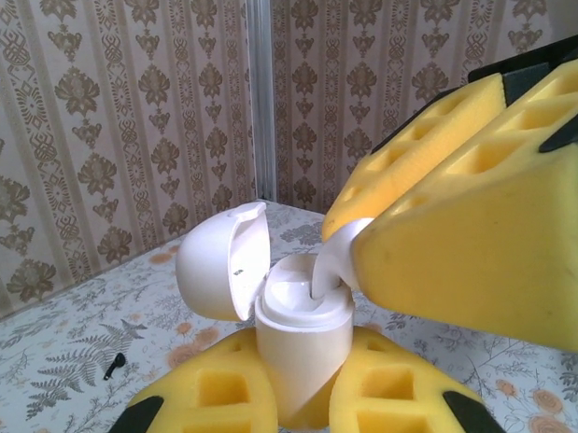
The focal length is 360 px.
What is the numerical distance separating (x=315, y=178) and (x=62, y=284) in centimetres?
57.8

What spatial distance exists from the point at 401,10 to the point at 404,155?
70.8 centimetres

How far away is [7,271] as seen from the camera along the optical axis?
1.796ft

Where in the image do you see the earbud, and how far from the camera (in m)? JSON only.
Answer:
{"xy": [334, 265], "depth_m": 0.076}

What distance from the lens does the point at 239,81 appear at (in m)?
0.857

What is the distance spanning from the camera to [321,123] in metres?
0.848

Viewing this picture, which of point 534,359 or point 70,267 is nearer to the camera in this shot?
point 534,359

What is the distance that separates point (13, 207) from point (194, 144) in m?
0.354

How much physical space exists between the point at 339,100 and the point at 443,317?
2.599 ft

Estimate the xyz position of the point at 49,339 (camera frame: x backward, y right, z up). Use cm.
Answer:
(-48.4, -31.8, -16.4)

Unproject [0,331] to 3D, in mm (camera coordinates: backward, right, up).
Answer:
(-500, -395, -158)

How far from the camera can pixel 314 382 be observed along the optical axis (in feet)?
0.226

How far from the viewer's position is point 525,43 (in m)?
0.580

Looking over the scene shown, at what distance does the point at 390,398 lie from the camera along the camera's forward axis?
0.232 ft

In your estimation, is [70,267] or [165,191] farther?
[165,191]

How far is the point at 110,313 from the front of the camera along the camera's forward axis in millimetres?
531

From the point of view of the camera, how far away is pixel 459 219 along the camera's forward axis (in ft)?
0.186

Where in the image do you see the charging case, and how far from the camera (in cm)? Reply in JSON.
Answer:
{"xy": [302, 341], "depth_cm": 6.6}

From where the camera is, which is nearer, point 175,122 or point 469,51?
point 469,51
